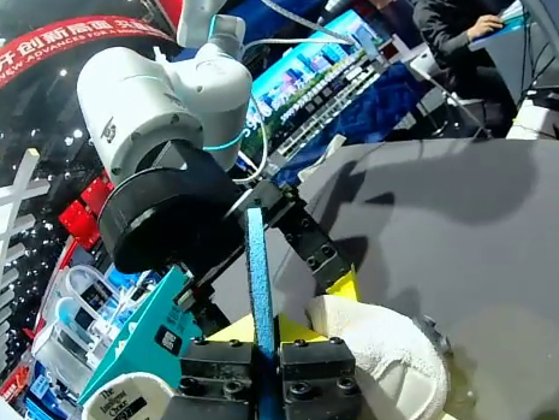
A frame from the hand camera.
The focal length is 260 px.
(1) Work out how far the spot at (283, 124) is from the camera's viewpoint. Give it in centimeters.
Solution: It's about 224.4cm away.
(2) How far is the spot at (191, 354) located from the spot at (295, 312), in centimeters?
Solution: I'd say 28.1cm.
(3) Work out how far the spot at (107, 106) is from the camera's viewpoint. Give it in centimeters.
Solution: The spot at (107, 106) sits about 17.7cm away.
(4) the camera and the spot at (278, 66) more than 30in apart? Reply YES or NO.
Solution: YES
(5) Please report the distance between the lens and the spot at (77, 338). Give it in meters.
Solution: Approximately 3.407m.
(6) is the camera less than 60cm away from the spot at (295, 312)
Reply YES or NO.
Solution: YES
